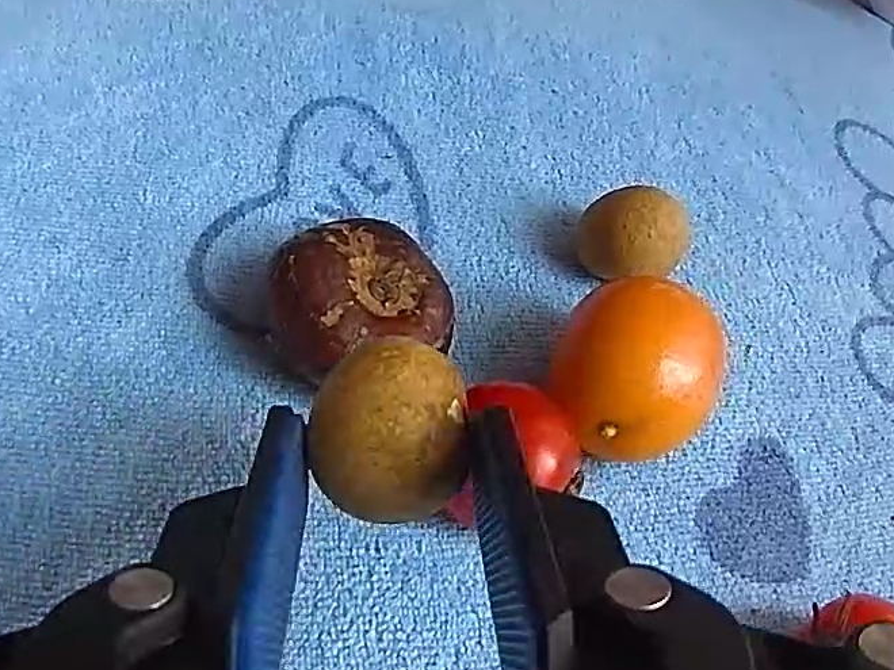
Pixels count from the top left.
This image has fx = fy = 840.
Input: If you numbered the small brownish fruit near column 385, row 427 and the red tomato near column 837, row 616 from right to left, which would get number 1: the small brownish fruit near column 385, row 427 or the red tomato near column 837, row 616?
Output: the red tomato
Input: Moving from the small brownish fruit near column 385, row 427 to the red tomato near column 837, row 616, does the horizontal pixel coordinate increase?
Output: yes
